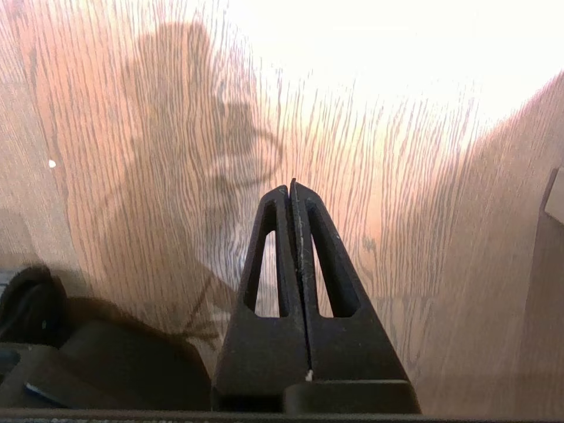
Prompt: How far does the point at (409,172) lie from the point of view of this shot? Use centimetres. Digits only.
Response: 49.2

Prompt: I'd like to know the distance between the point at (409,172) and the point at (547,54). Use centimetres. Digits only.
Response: 19.6

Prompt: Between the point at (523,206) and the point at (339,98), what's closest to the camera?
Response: point at (339,98)

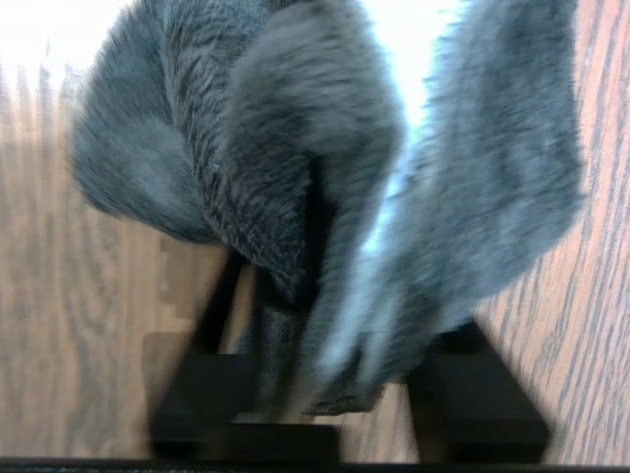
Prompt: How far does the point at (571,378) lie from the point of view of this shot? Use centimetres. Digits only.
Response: 19.9

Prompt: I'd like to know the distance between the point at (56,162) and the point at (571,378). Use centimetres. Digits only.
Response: 24.0

